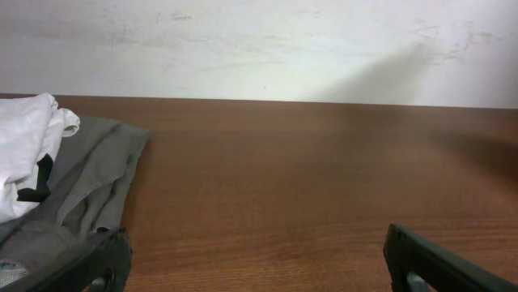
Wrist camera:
What distance is the black fabric at pixel (29, 195) from the robot's fingertips in cm?
Answer:
25.6
Along the direction of approach, how far does the grey garment at pixel (94, 167) lie ahead of the tips in cm?
Answer:
19.1
How far does the grey garment at pixel (94, 167) sit to either side of the jaws in cm?
Answer:
19.3 left
Question for the scene: gripper goes 10 cm ahead in its facing direction — is the white garment at pixel (35, 124) still beyond it? Answer yes or no.
Answer:
Yes.
